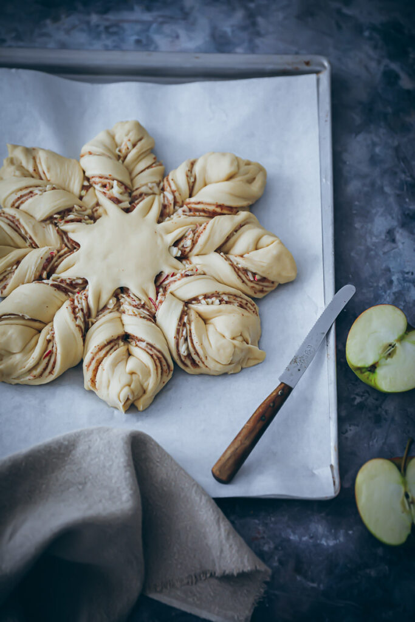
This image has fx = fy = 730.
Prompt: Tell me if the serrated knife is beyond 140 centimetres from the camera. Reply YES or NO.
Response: NO

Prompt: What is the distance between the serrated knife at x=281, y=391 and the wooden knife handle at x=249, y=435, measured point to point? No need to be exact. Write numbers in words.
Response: five centimetres

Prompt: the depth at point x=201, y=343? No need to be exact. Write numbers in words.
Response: sixty-seven centimetres

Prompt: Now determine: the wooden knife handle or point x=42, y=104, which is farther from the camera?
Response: point x=42, y=104

